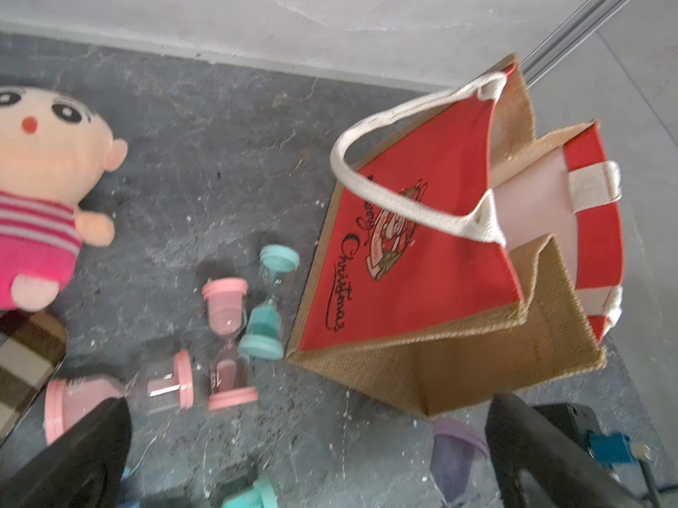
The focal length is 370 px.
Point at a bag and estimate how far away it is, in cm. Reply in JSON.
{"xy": [440, 316], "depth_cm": 25.1}
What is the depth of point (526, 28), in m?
0.658
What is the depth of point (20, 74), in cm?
40.9
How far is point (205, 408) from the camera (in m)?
0.337
